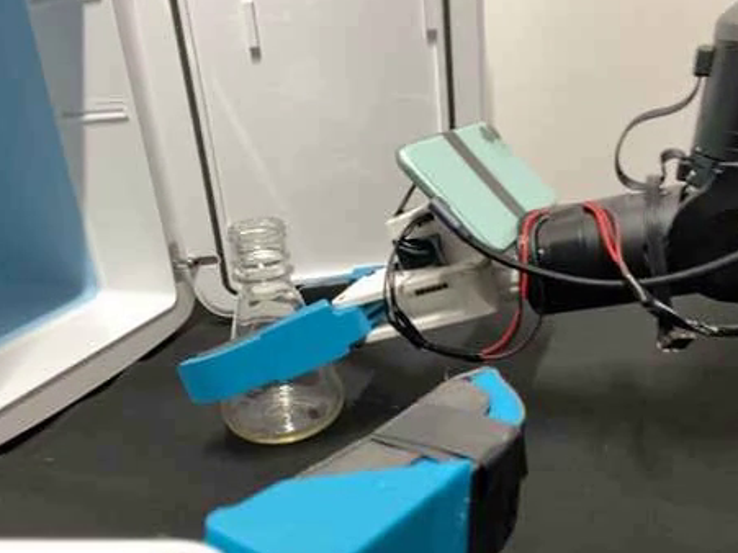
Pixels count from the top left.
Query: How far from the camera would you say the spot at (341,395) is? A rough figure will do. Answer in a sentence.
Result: The spot at (341,395) is at a depth of 0.47 meters.
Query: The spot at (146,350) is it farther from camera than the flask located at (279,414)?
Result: yes
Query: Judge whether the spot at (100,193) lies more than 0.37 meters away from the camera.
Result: yes
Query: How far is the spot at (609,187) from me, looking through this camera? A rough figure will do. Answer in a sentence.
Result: The camera sees the spot at (609,187) at a depth of 0.73 meters.
